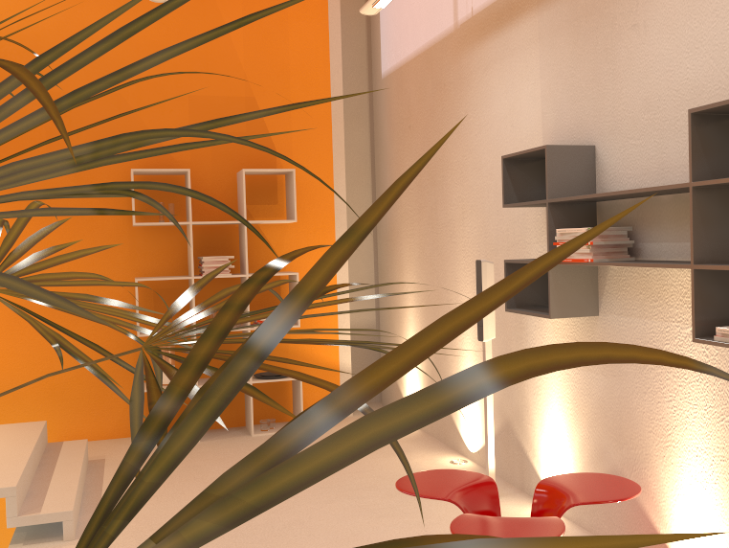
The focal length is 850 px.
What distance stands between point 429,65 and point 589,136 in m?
2.29

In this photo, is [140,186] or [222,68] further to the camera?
[222,68]

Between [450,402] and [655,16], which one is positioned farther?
[655,16]

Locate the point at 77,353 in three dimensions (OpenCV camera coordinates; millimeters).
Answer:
(-687, 189, 2085)

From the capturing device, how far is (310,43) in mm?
6866

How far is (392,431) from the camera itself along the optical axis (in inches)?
25.5

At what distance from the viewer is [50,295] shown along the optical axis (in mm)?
1296

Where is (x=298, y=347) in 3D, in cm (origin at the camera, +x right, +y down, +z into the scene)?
(-53, 59, 691)

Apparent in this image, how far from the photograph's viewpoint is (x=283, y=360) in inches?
49.3

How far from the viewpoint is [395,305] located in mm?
6936

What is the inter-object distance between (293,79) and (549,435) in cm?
374

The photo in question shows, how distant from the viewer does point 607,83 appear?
12.3 feet

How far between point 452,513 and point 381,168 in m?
3.51

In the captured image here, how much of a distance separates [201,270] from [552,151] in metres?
3.43

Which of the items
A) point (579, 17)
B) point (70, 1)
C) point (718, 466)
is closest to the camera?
point (718, 466)

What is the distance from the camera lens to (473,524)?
114 inches

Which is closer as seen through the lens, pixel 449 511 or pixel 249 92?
pixel 449 511

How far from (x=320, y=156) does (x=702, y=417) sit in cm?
434

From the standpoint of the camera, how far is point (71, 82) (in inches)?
252

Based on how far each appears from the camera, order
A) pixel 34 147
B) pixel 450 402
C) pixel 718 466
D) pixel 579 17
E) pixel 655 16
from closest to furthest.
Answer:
pixel 450 402, pixel 34 147, pixel 718 466, pixel 655 16, pixel 579 17

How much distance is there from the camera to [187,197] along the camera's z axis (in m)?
6.36

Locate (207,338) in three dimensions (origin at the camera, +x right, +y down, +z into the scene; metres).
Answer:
(-0.16, 0.07, 0.88)

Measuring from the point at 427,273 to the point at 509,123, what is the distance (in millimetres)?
1701
